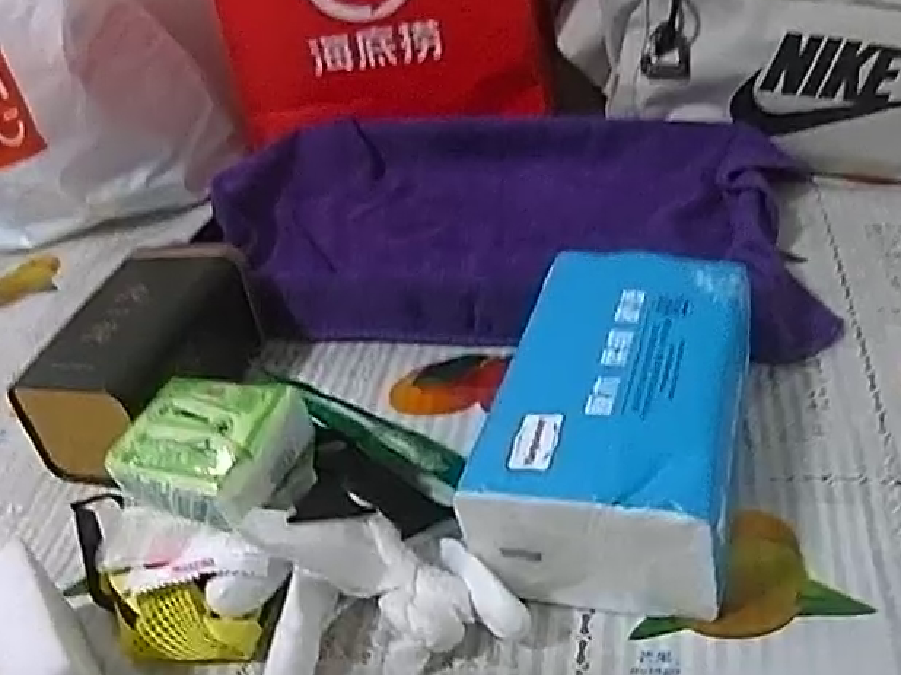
### In top-left-origin pixel coordinates, is the y of the grey pouch minus the y of the white sponge negative or positive?
(A) positive
(B) negative
(B)

### Moving straight at a fixed speed, which of the grey pouch or the blue tissue pack would take the camera fewer seconds to touch?
(A) the blue tissue pack
(B) the grey pouch
(A)

### Moving the white sponge the least distance sideways to touch a side border, which border, left or right, would it touch?
(A) right
(B) left
(B)

### Which way, left or right, is the correct direction to pan the camera to centre the white plastic bag at pixel (28, 43)?
(A) right
(B) left
(B)

### If every pixel's y were replaced by height minus y, which side would the white plastic bag at pixel (28, 43) land on, left or right?
(A) left
(B) right
(A)

### If the aim is to nudge the grey pouch so it ends up further from the white sponge, should the gripper contact the grey pouch on its left or right side from the camera's perspective?
(A) left
(B) right
(A)

